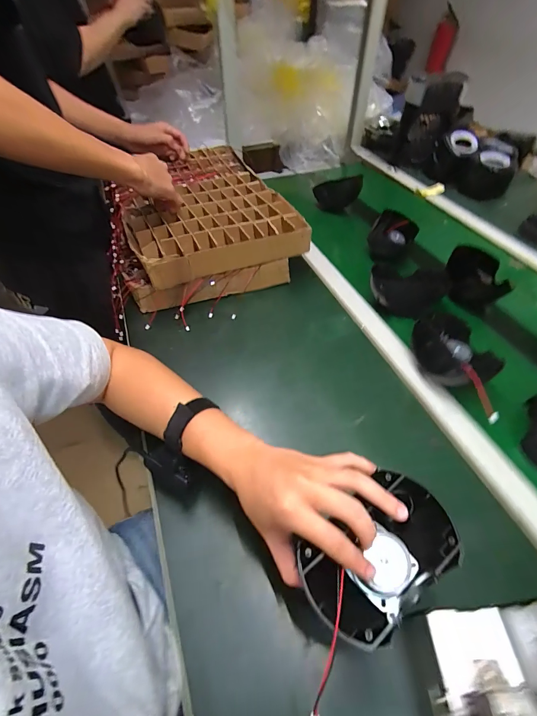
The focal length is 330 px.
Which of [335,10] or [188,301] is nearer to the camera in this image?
[188,301]

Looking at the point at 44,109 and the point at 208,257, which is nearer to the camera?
the point at 44,109

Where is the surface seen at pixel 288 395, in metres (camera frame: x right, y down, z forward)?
(0.031, 0.057, 0.517)

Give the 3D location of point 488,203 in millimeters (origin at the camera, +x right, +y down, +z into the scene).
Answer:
(659, -464, 1006)

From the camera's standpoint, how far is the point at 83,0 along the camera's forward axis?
880 millimetres

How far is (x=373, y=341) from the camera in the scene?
0.574 meters

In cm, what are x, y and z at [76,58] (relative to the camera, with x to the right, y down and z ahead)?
(-44.3, -68.9, 77.1)

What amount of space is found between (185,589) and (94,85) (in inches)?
45.03

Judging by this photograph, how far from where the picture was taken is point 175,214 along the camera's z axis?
656mm

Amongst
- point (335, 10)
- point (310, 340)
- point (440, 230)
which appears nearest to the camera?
point (310, 340)

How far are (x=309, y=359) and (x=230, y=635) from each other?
364mm

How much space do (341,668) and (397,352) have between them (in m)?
0.411

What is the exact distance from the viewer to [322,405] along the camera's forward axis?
50.2 cm

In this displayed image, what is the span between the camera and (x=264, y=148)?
1220mm

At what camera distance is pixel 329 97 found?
1169mm

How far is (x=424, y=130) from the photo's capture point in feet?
3.523

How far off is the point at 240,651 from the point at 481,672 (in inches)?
8.68

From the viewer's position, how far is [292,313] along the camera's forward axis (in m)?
0.626

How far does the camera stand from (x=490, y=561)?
37.0 cm

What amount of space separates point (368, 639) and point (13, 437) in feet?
0.968

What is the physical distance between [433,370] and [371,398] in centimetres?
10.0

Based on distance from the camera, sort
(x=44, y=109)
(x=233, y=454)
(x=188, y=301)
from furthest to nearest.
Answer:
(x=188, y=301)
(x=44, y=109)
(x=233, y=454)

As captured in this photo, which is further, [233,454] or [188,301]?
[188,301]
